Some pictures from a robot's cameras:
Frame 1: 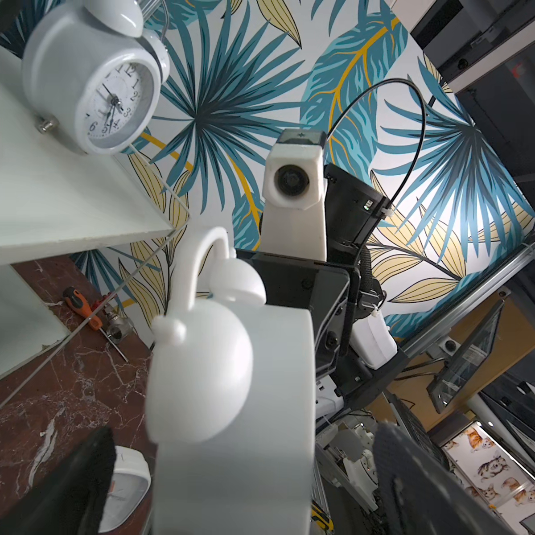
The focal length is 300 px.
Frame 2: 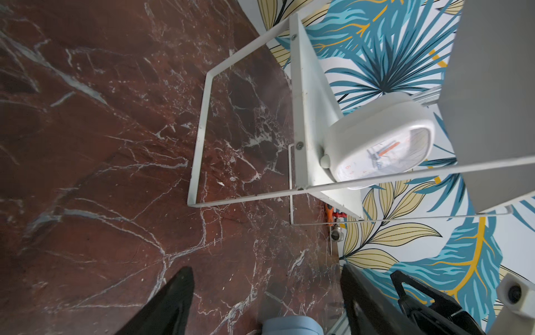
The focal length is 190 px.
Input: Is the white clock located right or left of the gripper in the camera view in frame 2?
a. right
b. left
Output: a. right
